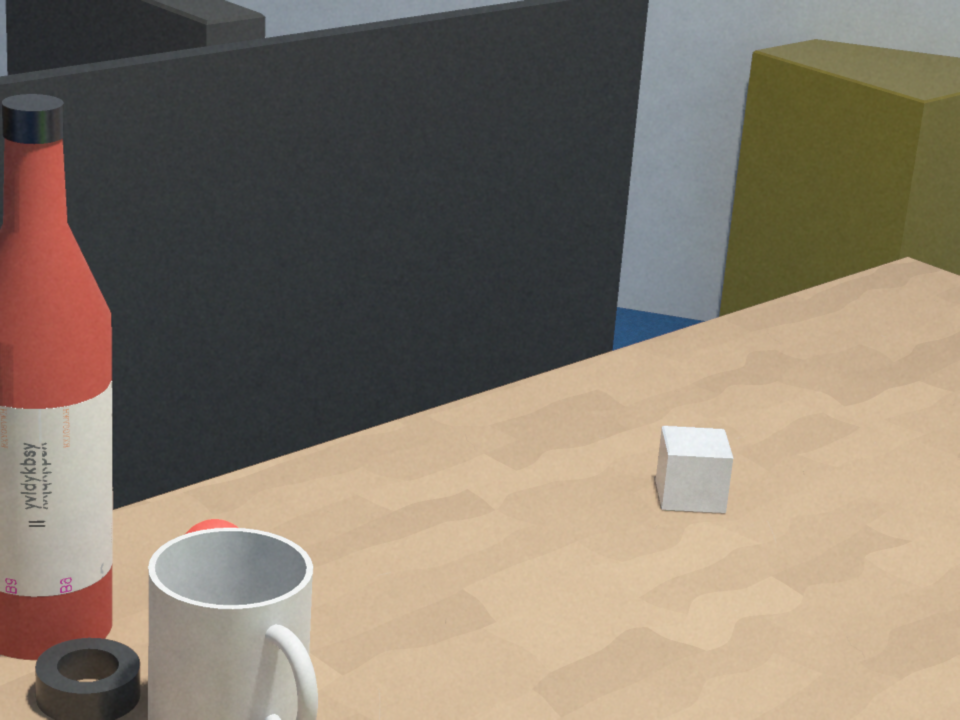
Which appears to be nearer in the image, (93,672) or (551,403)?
(93,672)

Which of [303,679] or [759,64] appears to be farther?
[759,64]

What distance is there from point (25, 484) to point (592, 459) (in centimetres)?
44.7

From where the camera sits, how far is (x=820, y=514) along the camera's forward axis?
1291 mm

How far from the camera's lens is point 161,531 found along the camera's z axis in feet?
3.965

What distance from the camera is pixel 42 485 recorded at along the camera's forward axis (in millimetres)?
1026

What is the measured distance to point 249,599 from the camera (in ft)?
3.410

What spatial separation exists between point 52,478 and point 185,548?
0.262 ft

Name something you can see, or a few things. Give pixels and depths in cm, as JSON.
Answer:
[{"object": "bottle", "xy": [50, 402], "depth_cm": 100.9}]

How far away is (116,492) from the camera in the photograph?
168.7cm

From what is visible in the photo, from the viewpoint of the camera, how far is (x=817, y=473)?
1.347 meters

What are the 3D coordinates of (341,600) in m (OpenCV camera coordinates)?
(-0.081, 0.140, 1.147)

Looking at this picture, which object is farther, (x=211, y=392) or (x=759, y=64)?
(x=759, y=64)

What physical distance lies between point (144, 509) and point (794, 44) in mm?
2741

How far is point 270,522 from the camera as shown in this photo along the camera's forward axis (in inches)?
48.38

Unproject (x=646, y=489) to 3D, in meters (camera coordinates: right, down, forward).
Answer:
(0.110, 0.086, 1.307)

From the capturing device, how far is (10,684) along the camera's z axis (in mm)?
1044

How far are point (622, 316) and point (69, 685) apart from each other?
3.115 metres
